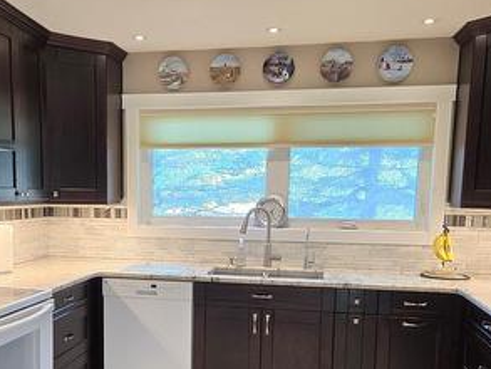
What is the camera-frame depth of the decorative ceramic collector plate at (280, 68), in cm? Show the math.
Opposite edges: (278, 50), (278, 86)
Real size across the line of sight ≈ 24.9 cm
Apparent size = 86 - 50 = 36 px
Focal length ≈ 520 px
Distance from the camera = focal length * real size / apparent size = 520 * 24.9 / 36 = 359.7 cm
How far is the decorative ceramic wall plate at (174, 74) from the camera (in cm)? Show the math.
Opposite edges: (172, 54), (172, 91)
Real size across the line of sight ≈ 26.7 cm
Apparent size = 91 - 54 = 37 px
Distance from the camera = focal length * real size / apparent size = 520 * 26.7 / 37 = 375.2 cm
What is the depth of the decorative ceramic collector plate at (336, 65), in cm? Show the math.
Opposite edges: (336, 46), (336, 84)
Real size across the line of sight ≈ 25.6 cm
Apparent size = 84 - 46 = 38 px
Distance from the camera = focal length * real size / apparent size = 520 * 25.6 / 38 = 350.3 cm
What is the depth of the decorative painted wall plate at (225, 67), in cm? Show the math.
Opposite edges: (225, 53), (225, 85)
Real size across the line of sight ≈ 23.3 cm
Apparent size = 85 - 53 = 32 px
Distance from the camera = focal length * real size / apparent size = 520 * 23.3 / 32 = 378.6 cm
